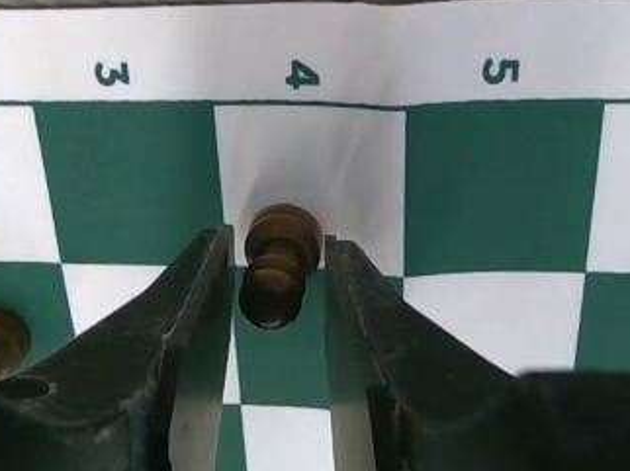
In an upside-down mirrored copy of this picture, flipped only top to bottom, which half holds the part of the green-and-white checkered board located at (591, 180): right or left? Right
If a crop mistakenly cut the part of the green-and-white checkered board located at (591, 180) out of the photo, which half was removed, left or right? Right
